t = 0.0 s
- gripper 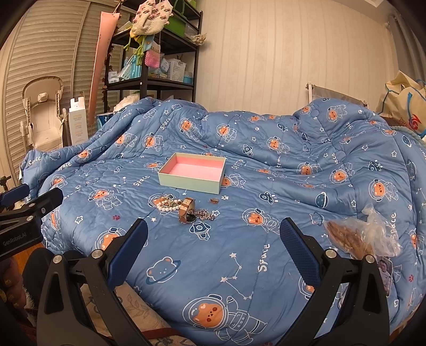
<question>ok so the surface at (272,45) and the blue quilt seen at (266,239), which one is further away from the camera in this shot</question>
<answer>The surface at (272,45)</answer>
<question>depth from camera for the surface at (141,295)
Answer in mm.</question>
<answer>195 mm</answer>
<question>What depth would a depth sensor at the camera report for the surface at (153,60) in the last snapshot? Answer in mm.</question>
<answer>862 mm</answer>
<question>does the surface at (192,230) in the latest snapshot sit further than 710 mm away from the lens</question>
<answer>No</answer>
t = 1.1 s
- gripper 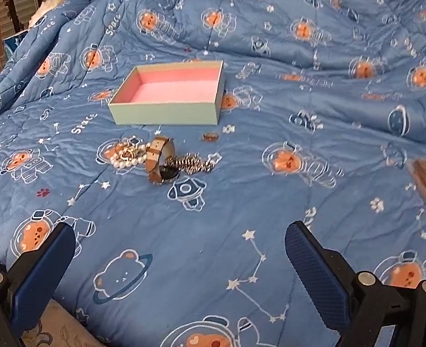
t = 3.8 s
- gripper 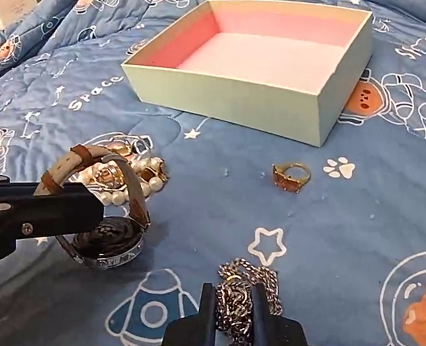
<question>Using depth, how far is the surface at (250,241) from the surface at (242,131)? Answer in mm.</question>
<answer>106 mm</answer>
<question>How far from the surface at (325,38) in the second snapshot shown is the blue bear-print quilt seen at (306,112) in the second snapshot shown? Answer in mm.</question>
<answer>337 mm</answer>
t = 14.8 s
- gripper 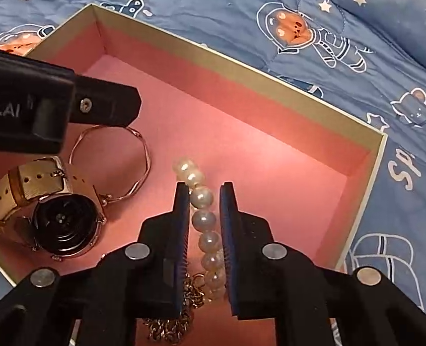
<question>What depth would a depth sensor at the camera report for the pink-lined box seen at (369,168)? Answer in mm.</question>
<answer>133 mm</answer>
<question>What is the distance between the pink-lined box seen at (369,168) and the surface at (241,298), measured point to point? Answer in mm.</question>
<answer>97 mm</answer>
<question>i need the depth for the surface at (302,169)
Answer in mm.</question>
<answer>178 mm</answer>
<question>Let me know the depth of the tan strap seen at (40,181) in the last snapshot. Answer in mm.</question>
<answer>113 mm</answer>
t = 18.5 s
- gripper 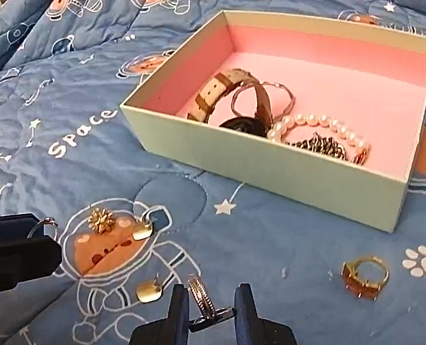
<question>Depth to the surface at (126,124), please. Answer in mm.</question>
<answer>311 mm</answer>
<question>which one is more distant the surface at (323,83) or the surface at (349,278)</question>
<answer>The surface at (323,83)</answer>
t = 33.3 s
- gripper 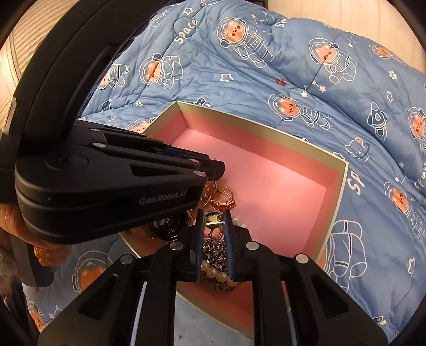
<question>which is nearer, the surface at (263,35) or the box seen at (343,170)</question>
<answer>The box seen at (343,170)</answer>
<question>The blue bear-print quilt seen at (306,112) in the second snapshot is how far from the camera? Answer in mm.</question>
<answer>443 mm</answer>
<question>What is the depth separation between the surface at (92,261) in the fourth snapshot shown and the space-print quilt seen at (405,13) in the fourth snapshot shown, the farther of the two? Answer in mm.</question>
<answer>81 mm</answer>
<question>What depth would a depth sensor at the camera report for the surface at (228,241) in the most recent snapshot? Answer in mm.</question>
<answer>88 mm</answer>
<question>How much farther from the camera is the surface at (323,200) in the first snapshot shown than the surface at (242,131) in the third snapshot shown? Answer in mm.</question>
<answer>161 mm</answer>
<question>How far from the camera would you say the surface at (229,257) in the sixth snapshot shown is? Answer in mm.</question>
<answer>76 mm</answer>
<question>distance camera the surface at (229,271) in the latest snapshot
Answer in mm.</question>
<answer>70 mm</answer>
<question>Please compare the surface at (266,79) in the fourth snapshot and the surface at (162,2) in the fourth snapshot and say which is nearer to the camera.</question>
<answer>The surface at (266,79) in the fourth snapshot</answer>
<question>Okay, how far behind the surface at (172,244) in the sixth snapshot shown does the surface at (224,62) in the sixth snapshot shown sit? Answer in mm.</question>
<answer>210 mm</answer>
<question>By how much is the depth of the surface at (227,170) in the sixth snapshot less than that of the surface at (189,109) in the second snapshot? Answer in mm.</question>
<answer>245 mm</answer>
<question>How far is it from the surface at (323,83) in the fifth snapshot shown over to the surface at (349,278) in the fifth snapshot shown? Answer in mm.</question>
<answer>179 mm</answer>
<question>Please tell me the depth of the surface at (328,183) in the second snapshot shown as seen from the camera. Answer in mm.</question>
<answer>322 mm</answer>
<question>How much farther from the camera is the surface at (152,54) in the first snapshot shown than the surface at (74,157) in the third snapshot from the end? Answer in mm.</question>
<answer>646 mm</answer>
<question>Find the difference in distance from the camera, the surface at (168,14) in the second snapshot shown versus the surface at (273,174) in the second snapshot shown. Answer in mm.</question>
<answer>312 mm</answer>
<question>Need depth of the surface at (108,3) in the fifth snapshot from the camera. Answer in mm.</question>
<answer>464 mm</answer>
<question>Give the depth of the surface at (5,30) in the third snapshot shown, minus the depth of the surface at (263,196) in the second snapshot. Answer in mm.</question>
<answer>223 mm</answer>
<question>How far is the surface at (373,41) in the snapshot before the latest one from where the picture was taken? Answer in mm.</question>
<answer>257 mm</answer>
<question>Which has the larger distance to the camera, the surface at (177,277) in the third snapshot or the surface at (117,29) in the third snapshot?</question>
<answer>The surface at (117,29) in the third snapshot</answer>
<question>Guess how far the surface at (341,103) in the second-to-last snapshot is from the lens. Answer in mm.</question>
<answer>268 mm</answer>
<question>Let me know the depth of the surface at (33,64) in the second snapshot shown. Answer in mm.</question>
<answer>567 mm</answer>
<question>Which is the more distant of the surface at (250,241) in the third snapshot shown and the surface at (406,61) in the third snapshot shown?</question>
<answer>The surface at (406,61) in the third snapshot shown</answer>
